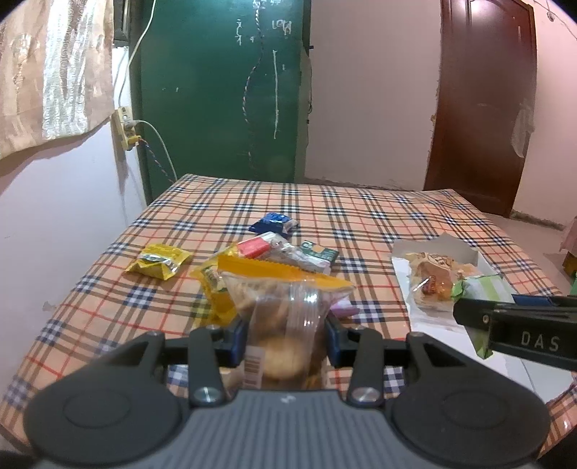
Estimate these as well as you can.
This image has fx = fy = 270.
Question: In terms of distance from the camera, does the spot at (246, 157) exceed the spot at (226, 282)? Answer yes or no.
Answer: Yes.

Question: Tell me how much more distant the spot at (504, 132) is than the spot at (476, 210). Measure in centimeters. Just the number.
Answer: 71.3

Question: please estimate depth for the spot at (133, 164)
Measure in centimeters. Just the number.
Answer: 87.7

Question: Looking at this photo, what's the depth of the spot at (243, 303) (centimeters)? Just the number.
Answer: 12.6

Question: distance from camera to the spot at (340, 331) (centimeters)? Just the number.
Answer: 10.7

